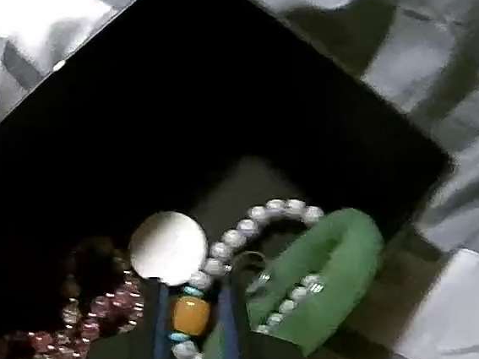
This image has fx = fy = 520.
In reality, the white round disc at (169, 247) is 2.9 centimeters wide.
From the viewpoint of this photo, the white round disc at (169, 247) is 20.7 centimeters away.
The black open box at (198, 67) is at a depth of 20.7 centimeters.
